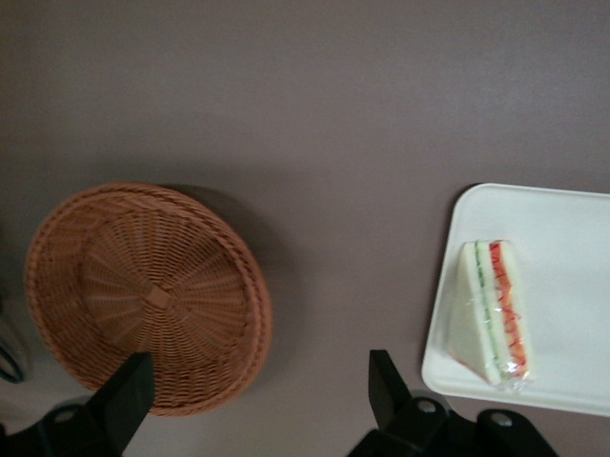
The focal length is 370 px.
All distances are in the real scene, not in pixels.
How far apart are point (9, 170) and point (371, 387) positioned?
51.0cm

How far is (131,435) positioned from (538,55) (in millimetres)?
436

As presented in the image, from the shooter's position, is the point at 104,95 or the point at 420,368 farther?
the point at 420,368

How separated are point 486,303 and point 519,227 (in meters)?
0.096

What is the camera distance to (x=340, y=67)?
37.5 cm

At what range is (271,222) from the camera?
42.9 centimetres

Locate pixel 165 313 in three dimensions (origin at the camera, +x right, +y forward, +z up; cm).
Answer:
(-17.8, 46.0, -10.0)

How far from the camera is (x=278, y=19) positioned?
0.369m

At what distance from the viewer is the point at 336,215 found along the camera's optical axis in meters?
0.419

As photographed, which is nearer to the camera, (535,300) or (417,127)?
(417,127)

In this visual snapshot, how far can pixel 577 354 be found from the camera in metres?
0.434

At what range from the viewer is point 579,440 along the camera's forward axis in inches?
18.36

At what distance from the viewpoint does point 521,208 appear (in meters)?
0.394

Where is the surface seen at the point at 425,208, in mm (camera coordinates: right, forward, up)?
(130, 407, 28)

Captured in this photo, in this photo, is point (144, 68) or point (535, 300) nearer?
point (144, 68)

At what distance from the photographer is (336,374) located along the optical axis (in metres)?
0.478

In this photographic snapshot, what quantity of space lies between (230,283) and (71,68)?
29.6cm

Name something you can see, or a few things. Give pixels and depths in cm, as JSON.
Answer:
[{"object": "basket", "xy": [148, 296], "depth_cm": 45.6}]
